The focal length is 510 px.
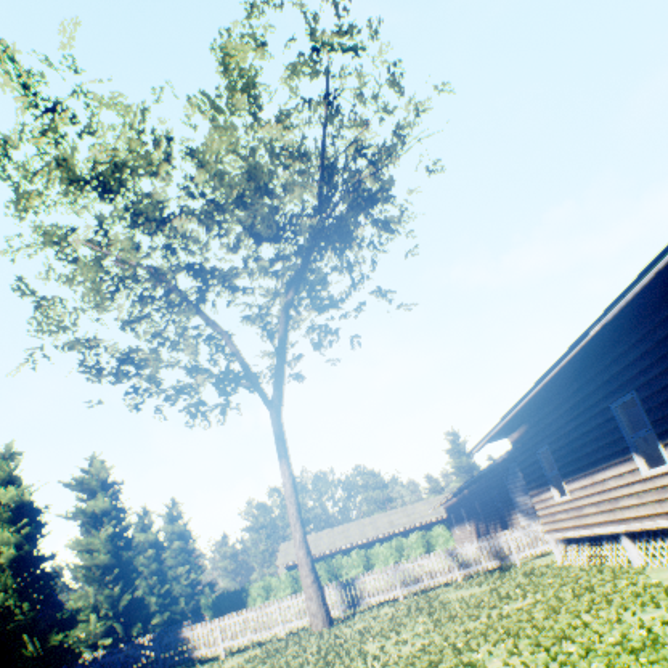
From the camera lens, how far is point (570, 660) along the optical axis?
228 inches

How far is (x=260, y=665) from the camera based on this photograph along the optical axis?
519 inches

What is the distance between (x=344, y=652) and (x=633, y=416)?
1265cm

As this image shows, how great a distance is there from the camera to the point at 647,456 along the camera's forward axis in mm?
16673

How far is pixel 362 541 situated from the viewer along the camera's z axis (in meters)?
46.8

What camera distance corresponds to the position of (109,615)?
30.3 m

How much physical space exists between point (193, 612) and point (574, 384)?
43.6 meters

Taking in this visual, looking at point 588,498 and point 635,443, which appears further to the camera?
point 588,498

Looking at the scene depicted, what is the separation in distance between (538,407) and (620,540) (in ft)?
12.6

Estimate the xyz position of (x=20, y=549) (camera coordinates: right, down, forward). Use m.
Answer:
(-15.17, 10.58, 24.10)

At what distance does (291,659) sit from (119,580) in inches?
976

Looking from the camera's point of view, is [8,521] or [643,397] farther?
[8,521]

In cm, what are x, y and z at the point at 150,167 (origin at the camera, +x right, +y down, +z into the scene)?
(-674, -593, 2011)

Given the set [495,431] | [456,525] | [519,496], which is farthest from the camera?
[456,525]

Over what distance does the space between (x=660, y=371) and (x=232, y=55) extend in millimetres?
16478

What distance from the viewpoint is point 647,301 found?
26.5 feet

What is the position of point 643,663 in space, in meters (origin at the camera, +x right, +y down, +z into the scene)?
(3.34, 3.57, 5.04)

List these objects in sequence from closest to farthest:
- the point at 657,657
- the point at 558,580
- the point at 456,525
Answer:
1. the point at 657,657
2. the point at 558,580
3. the point at 456,525

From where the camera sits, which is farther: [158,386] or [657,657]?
[158,386]

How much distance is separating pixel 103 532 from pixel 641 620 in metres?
34.3

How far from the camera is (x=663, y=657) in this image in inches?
199

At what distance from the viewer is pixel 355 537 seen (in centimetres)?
4703

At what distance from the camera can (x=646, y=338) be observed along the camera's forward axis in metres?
9.03
